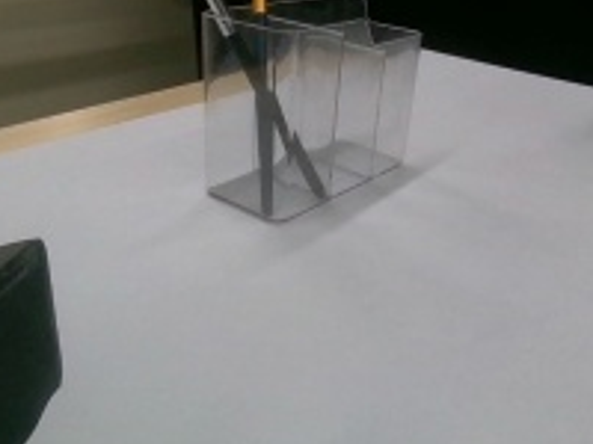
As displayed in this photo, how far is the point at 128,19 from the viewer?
181.8cm

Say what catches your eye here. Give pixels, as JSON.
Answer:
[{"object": "clear plastic organizer box", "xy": [312, 102]}]

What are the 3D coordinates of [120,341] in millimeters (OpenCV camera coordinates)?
(-67, 46, 248)

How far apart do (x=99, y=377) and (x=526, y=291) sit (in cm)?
18.9

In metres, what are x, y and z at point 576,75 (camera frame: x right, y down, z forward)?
(0.494, -0.259, 1.123)

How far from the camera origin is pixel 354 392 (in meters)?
0.230

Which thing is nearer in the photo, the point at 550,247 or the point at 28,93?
the point at 550,247

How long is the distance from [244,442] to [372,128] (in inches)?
8.49

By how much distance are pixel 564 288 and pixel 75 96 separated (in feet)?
5.489

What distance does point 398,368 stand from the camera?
24.2 centimetres

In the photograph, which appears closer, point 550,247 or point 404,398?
point 404,398

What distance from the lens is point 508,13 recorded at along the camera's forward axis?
1209 millimetres

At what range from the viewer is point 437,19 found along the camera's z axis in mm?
1339

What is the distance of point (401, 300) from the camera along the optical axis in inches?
11.16

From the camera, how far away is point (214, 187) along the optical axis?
0.358 meters

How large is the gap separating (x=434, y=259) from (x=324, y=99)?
0.320 feet

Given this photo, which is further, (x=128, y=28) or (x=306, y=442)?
(x=128, y=28)

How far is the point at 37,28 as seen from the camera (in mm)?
1601
